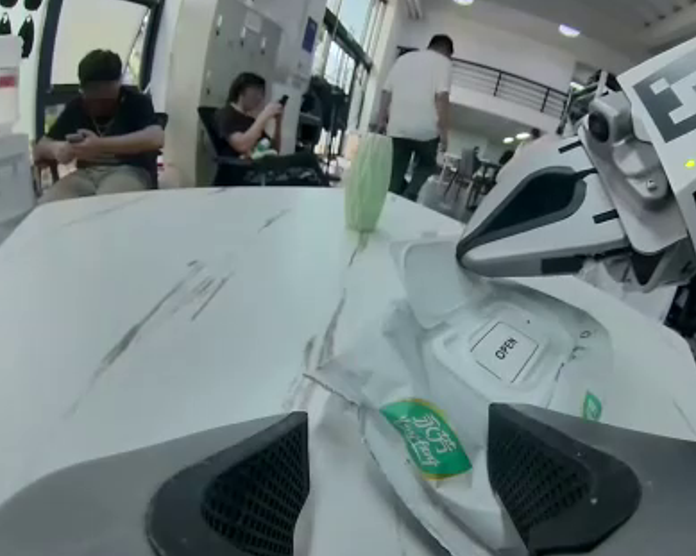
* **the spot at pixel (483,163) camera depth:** 3.20 metres
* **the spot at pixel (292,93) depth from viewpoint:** 2.61 metres
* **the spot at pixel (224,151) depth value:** 1.59 metres
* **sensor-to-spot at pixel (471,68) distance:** 4.70 metres
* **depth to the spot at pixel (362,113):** 5.96 metres
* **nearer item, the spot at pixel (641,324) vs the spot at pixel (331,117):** the spot at pixel (641,324)
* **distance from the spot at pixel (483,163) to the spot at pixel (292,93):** 2.54 metres
